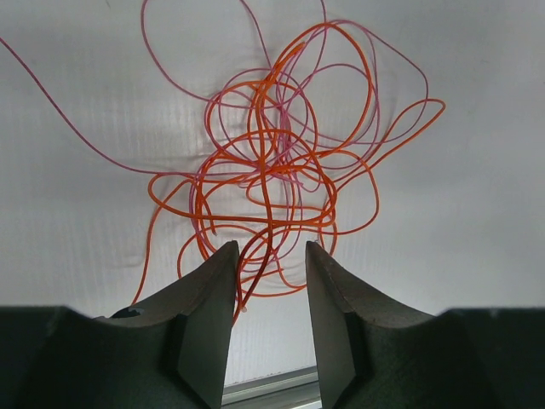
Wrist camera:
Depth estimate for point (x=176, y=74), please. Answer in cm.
Relative to the camera, point (x=176, y=74) sits at a depth of 19.8 cm.
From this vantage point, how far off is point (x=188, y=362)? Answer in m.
The estimated depth of point (x=188, y=362) from the camera is 0.067 m.
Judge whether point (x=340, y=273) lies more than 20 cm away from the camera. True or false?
False
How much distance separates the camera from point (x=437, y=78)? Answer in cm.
From the lens, point (x=437, y=78) is about 26.8 cm away.
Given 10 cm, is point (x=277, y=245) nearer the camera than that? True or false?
False
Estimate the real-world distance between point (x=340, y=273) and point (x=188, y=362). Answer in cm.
Taking depth into account, point (x=340, y=273) and point (x=188, y=362) are 5.3 cm apart.
